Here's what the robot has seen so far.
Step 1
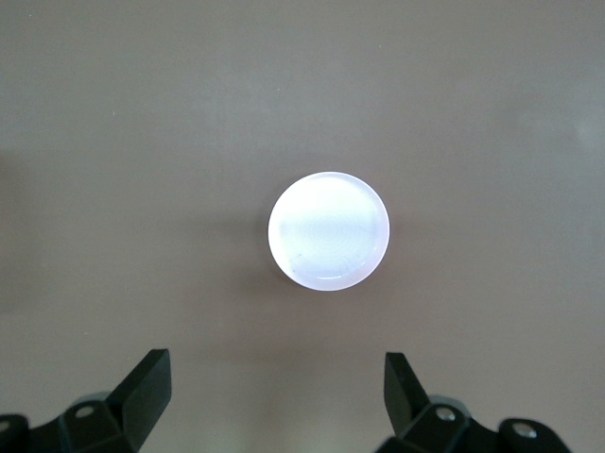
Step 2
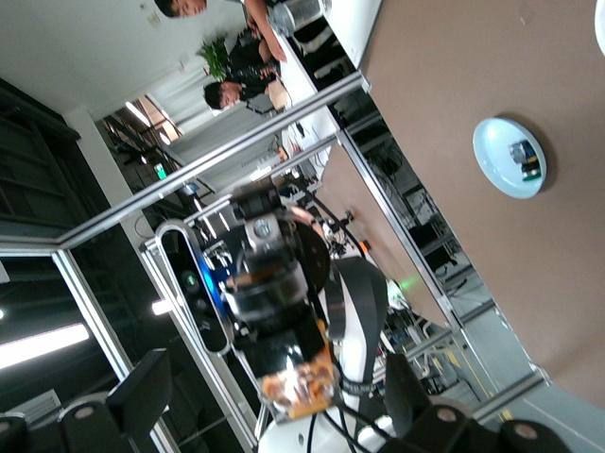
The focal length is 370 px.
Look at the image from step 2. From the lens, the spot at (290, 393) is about 247 mm away.
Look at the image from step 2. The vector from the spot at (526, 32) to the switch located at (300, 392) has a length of 653 mm.
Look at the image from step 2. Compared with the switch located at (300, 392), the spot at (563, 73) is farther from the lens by 318 mm.
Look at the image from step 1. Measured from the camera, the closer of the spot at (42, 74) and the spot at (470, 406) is the spot at (42, 74).
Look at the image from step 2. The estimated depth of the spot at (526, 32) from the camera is 585 mm.
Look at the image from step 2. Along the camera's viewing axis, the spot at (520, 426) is 97 mm out.
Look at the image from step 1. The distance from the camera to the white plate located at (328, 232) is 573 mm.
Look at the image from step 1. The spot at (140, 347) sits 596 mm from the camera.
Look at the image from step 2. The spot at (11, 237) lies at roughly 1006 mm from the camera.
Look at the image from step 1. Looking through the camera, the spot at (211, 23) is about 513 mm away.
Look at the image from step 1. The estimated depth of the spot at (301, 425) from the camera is 636 mm.
